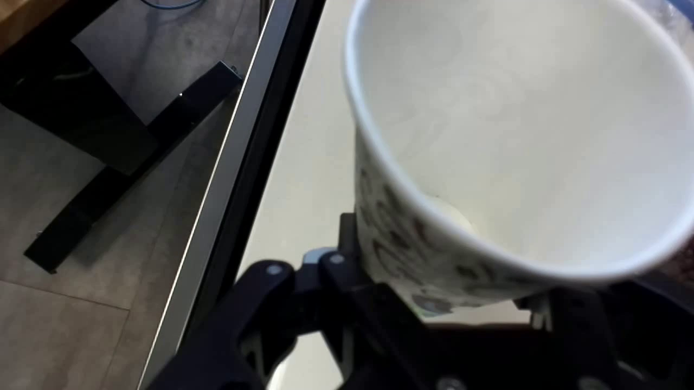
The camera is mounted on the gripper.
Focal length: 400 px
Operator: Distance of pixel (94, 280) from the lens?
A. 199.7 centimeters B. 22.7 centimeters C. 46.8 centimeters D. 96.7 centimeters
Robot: D.
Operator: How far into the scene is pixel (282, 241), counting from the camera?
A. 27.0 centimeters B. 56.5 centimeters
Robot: A.
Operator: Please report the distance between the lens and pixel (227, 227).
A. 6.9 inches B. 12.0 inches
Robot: B.
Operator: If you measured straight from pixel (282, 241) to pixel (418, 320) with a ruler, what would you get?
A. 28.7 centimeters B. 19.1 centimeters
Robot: B.
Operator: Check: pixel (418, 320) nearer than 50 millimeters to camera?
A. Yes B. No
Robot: B.
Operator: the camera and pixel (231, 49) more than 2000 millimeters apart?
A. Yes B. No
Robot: B.
